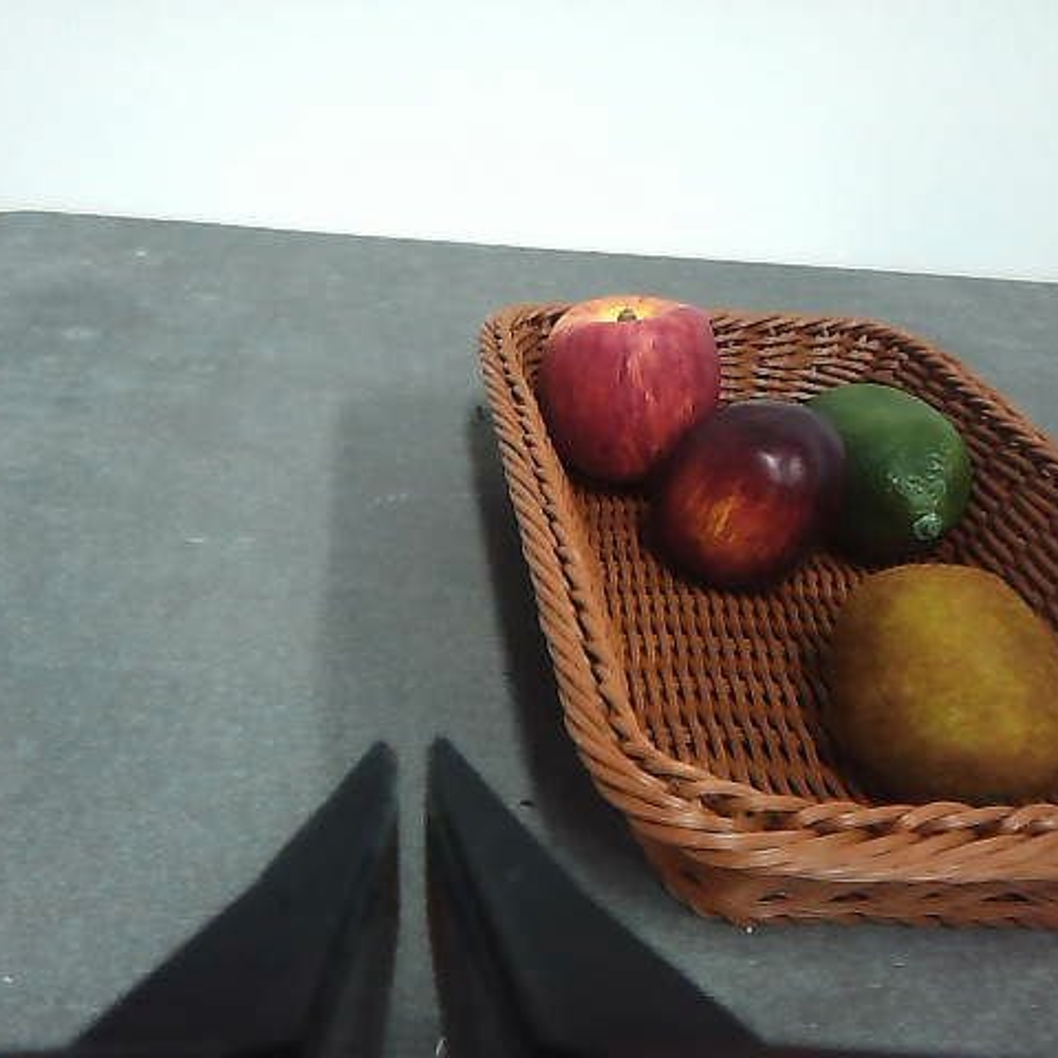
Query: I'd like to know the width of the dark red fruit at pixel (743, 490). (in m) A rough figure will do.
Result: approx. 0.07 m
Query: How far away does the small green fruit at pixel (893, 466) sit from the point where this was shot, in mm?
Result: approx. 343 mm
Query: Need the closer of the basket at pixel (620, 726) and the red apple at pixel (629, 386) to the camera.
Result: the basket
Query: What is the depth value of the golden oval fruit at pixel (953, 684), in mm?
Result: approx. 249 mm
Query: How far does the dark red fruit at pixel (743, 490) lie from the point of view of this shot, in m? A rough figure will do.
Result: approx. 0.32 m
